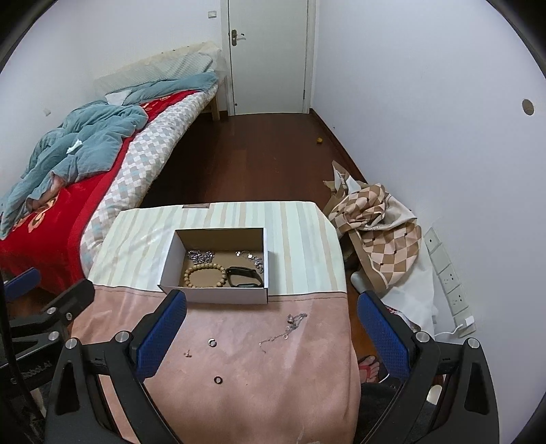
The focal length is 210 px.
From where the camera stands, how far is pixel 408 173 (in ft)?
2.47

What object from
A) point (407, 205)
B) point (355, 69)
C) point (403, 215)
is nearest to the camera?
point (403, 215)

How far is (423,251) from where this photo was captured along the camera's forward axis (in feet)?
2.16

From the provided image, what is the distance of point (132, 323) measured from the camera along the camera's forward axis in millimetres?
305

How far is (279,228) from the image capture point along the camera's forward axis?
1.489ft

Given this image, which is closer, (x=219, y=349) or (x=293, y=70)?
(x=219, y=349)

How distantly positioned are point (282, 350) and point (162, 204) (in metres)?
1.13

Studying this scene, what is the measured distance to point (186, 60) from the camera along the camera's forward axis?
54.49 inches

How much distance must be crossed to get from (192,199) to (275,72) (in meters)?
1.61

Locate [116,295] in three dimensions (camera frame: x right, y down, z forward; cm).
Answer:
(-32.3, 13.2, 33.5)

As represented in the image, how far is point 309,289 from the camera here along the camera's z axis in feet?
1.20

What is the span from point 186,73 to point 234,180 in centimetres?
135.6

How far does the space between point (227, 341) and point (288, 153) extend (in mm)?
1432

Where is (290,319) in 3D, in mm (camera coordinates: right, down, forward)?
(31, 145, 329)

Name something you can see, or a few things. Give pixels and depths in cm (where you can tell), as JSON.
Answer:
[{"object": "thin silver chain", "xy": [291, 326]}, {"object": "tiny stud", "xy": [187, 354], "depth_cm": 28.3}, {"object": "bench", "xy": [239, 393], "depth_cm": 24.8}]

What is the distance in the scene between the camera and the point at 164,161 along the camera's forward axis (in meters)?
0.74

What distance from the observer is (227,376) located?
0.27 meters

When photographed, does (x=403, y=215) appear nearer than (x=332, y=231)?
No
